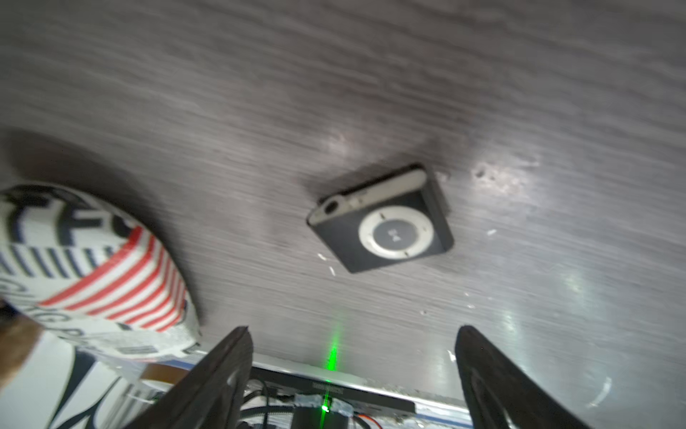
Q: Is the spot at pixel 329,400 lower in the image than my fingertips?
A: Yes.
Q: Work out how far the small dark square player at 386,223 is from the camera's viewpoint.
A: 0.070 metres.
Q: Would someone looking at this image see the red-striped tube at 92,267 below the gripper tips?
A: No.
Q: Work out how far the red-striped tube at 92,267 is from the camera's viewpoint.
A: 0.087 metres.
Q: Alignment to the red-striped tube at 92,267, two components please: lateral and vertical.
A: Left by 0.094 metres, up by 0.030 metres.
